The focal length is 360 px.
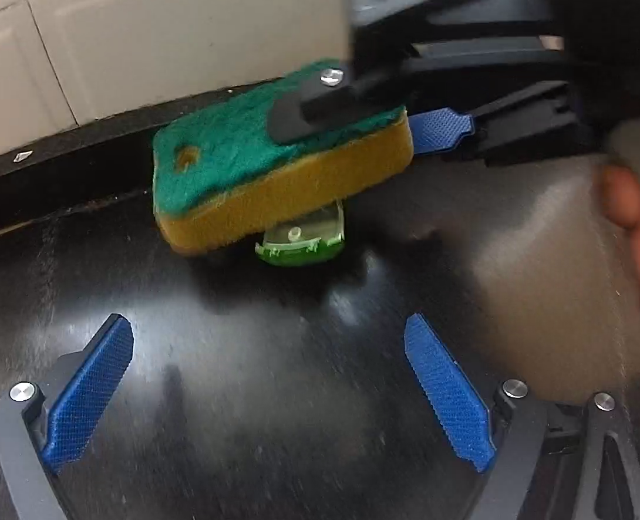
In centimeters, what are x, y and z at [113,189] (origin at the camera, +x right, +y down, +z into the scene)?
(-10.9, -3.6, 16.6)

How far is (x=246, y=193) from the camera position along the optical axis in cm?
12.0

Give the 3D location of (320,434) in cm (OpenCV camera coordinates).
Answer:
(0.2, 6.7, 12.7)

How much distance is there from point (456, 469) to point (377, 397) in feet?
0.159

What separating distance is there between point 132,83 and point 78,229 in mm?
82

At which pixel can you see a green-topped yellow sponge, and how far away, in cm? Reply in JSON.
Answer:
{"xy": [240, 165], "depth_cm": 11.7}

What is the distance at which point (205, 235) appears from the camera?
0.409 ft

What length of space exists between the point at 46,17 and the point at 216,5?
0.077 metres

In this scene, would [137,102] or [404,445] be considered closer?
[404,445]

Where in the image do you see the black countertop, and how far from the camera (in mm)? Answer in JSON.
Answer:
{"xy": [263, 453], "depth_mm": 121}

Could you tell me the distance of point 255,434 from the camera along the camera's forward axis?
0.407 feet

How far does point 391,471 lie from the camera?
12.1 cm

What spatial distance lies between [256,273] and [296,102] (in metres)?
0.077

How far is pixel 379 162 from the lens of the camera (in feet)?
0.414

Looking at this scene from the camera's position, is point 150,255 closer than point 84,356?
No

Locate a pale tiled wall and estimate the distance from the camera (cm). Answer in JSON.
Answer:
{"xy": [147, 13], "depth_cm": 11.3}

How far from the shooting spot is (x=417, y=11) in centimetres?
5.5

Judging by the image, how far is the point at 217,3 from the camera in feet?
0.400

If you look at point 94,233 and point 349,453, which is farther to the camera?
point 94,233

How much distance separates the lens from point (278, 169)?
0.387 ft
